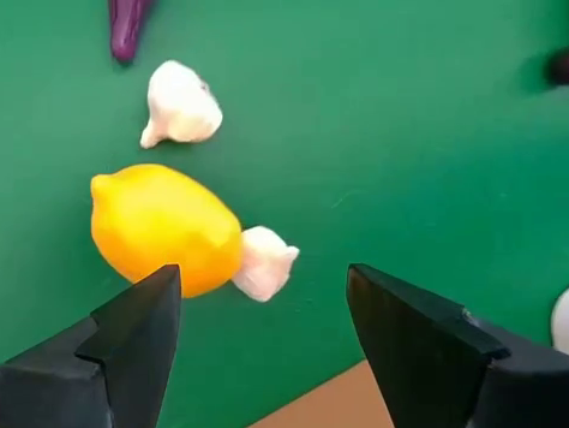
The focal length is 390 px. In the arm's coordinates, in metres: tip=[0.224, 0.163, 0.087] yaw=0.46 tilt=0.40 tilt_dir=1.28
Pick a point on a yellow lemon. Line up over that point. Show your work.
Yellow lemon: at (165, 229)
Going straight down, the gripper lands at: (218, 260)
Gap right in the picture ≈ -0.022 m
Gap up in the picture ≈ 0.013 m
Picture right, in the arm's axes = (cos(yaw), sin(yaw)) = (cos(0.46), sin(0.46)) = (0.896, 0.444)
Picture up, in the arm's axes = (-sin(yaw), cos(yaw)) = (-0.444, 0.896)
Move = gap right · picture right + gap up · picture up = -0.022 · (0.896, 0.444) + 0.013 · (-0.444, 0.896) = (-0.025, 0.002) m
Goal = tip + move = (0.224, 0.163) + (-0.025, 0.002) = (0.199, 0.165) m
Distance to move = √((-0.025)² + 0.002²) = 0.025 m
Lined up before the move (within 0.02 m)? 0.025 ≥ 0.02, so no
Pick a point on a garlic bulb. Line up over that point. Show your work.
Garlic bulb: at (263, 261)
Going straight down, the gripper lands at: (218, 260)
Gap right in the picture ≈ 0.027 m
Gap up in the picture ≈ -0.006 m
Picture right, in the arm's axes = (cos(yaw), sin(yaw)) = (cos(0.46), sin(0.46)) = (0.896, 0.444)
Picture up, in the arm's axes = (-sin(yaw), cos(yaw)) = (-0.444, 0.896)
Move = gap right · picture right + gap up · picture up = 0.027 · (0.896, 0.444) + (-0.006) · (-0.444, 0.896) = (0.027, 0.007) m
Goal = tip + move = (0.224, 0.163) + (0.027, 0.007) = (0.251, 0.170) m
Distance to move = √(0.027² + 0.007²) = 0.028 m
Lined up before the move (within 0.02 m)? 0.028 ≥ 0.02, so no
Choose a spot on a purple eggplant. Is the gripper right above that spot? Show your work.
Purple eggplant: at (126, 28)
Going straight down, the gripper lands at: (218, 260)
Gap right in the picture ≈ -0.034 m
Gap up in the picture ≈ 0.098 m
Picture right, in the arm's axes = (cos(yaw), sin(yaw)) = (cos(0.46), sin(0.46)) = (0.896, 0.444)
Picture up, in the arm's axes = (-sin(yaw), cos(yaw)) = (-0.444, 0.896)
Move = gap right · picture right + gap up · picture up = -0.034 · (0.896, 0.444) + 0.098 · (-0.444, 0.896) = (-0.074, 0.073) m
Goal = tip + move = (0.224, 0.163) + (-0.074, 0.073) = (0.150, 0.236) m
Distance to move = √((-0.074)² + 0.073²) = 0.104 m
Lined up (within 0.02 m)? 0.104 ≥ 0.02, so no
